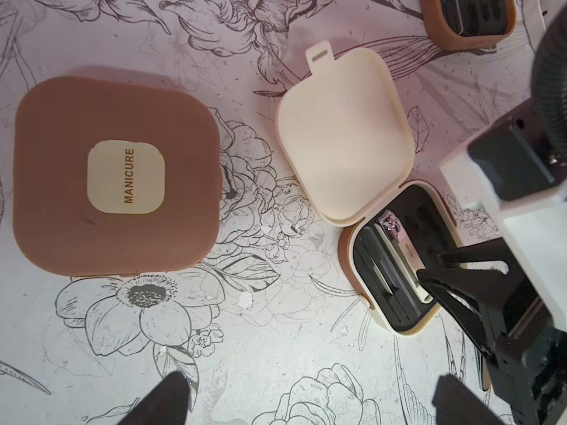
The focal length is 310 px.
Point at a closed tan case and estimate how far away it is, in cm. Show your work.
Position in the image: (114, 177)
Edge pixels: (116, 274), (119, 84)
Size in pixels = sqrt((119 - 116)**2 + (274 - 84)**2) = 190 px
True size ~ 10.7 cm
Depth = focal length * true size / size in pixels = 310 * 10.7 / 190 = 17.5 cm
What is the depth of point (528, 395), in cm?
14.4
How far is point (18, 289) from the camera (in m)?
0.186
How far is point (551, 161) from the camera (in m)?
0.123
